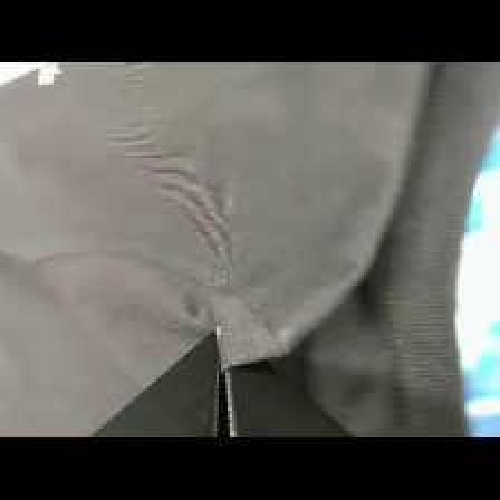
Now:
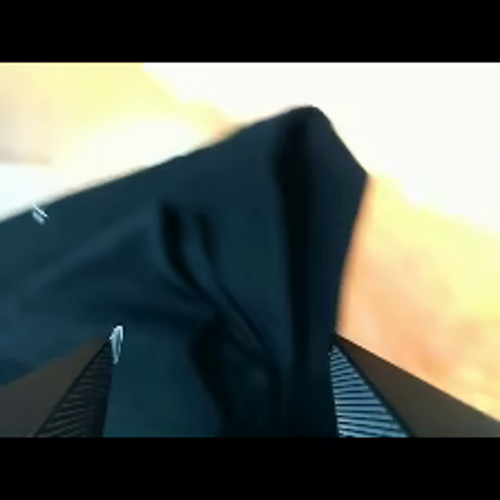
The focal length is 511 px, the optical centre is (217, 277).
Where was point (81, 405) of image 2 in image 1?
on the gripper
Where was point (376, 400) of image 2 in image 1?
on the gripper
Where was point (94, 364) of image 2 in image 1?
on the gripper
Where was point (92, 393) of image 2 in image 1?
on the gripper
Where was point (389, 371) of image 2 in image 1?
on the gripper
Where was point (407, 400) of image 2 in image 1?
on the gripper
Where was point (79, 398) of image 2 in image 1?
on the gripper
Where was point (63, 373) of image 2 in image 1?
on the gripper
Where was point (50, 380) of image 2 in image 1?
on the gripper
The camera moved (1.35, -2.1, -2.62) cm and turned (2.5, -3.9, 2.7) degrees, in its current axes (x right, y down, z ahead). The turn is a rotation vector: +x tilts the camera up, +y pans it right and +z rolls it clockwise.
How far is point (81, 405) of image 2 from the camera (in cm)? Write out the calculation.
Same point in image 1: it moves with the camera, so can't triangulate
Estimated depth: about 16.2 cm
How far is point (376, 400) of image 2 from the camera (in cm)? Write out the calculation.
Same point in image 1: it moves with the camera, so can't triangulate
Estimated depth: about 15.1 cm
